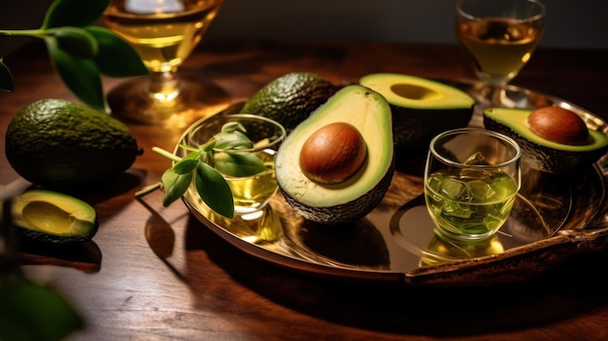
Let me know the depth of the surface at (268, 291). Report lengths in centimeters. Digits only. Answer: 73.3
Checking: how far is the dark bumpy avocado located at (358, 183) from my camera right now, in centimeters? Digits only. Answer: 75.4
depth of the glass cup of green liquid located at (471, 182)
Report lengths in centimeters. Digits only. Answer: 77.9
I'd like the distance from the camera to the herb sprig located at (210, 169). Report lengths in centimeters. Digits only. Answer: 74.1
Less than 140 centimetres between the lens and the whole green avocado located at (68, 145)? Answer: yes
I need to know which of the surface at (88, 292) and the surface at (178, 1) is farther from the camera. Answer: surface at (178, 1)
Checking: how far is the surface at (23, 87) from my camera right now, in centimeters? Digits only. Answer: 103.7
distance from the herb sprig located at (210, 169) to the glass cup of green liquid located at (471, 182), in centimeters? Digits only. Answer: 18.9
